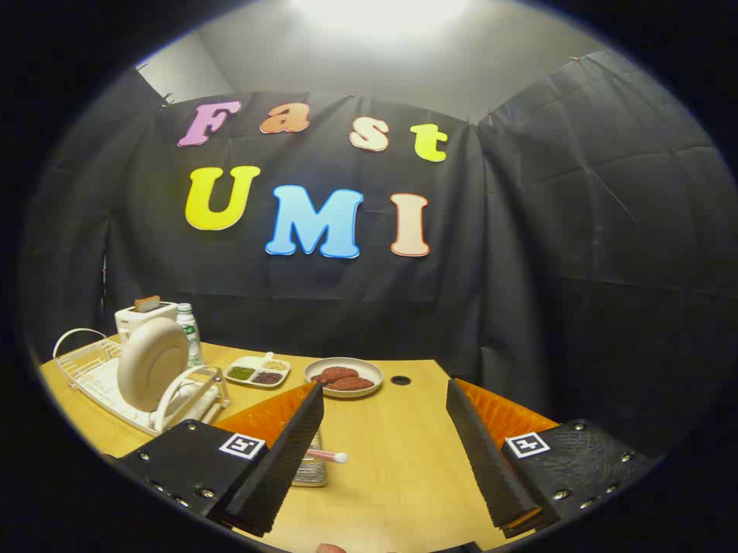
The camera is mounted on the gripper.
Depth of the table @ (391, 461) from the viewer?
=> Approximately 26.9cm
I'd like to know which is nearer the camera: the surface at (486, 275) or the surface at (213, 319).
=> The surface at (213, 319)
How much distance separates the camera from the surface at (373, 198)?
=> Approximately 99.8cm
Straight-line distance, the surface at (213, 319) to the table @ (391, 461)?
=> Approximately 82.7cm
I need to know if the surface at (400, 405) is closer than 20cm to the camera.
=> No
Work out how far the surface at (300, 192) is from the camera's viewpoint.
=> Approximately 92.9cm
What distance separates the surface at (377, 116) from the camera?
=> Approximately 104.0cm
